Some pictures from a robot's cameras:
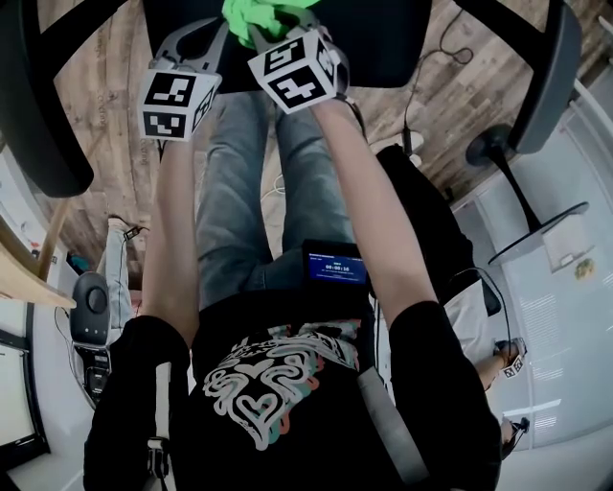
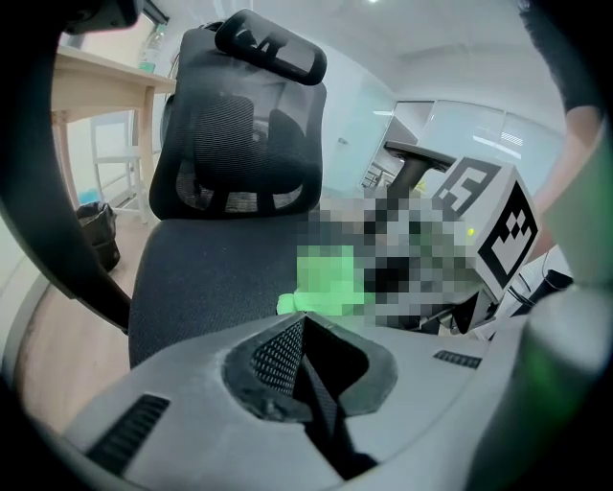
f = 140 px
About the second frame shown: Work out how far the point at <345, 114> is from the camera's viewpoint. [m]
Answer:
1.97
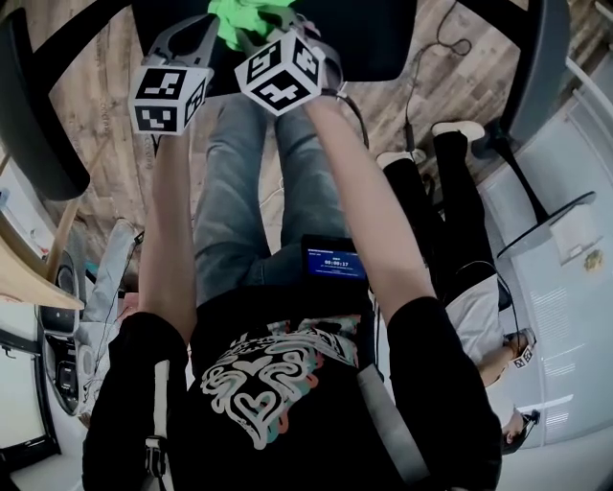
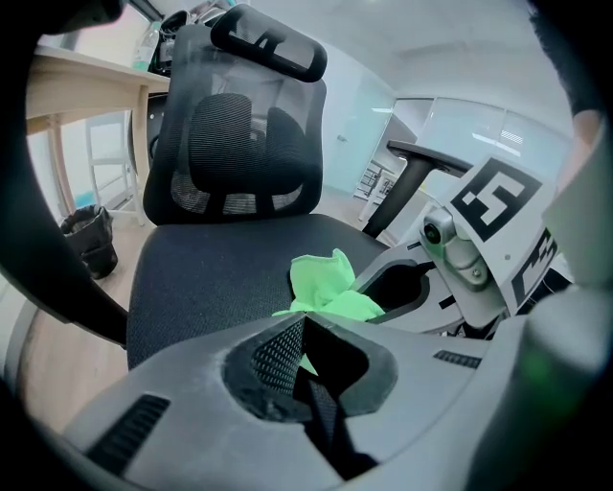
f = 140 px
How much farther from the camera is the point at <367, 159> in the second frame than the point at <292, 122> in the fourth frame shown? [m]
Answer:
2.21
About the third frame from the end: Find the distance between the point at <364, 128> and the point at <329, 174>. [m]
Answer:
1.12
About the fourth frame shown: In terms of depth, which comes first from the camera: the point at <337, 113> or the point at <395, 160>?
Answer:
point at <337, 113>
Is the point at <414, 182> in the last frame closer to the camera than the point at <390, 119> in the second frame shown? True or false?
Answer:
True
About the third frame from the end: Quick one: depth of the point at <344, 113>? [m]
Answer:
1.94
